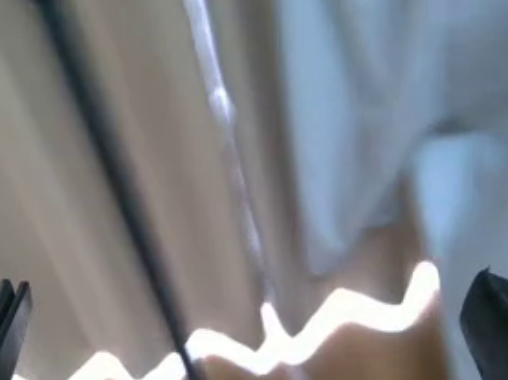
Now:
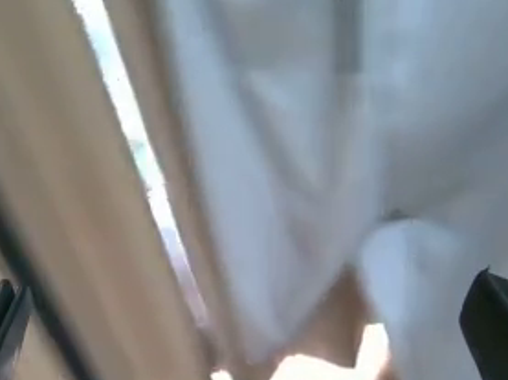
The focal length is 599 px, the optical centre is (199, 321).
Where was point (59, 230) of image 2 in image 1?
[123, 146]
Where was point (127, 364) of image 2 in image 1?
[177, 285]
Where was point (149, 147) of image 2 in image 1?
[213, 65]
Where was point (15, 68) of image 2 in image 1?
out of view
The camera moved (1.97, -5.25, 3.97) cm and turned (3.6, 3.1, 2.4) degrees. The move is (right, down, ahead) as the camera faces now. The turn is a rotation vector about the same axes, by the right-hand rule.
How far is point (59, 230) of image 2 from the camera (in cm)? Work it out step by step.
Match in image 1: (123, 146)
Lens distortion: small
With the camera's turn undone = (123, 146) rotated by (-3.6, -3.1, -2.4) degrees = (85, 189)
Disparity in y = 189 - 230 = -41 px
Pixels from centre = 189 - 321 = -132 px
Depth = (focal length * move down - pixels from centre * move ahead) / disparity = (599 * (-5.25) - (-132) * 3.97) / (-41) = (-3144.75 - (-524.04)) / (-41) = -2620.71 / (-41) = 63.9 cm
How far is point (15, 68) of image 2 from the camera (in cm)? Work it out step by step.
Match in image 1: out of view, so can't triangulate
Depth by eye ~ 51.7 cm
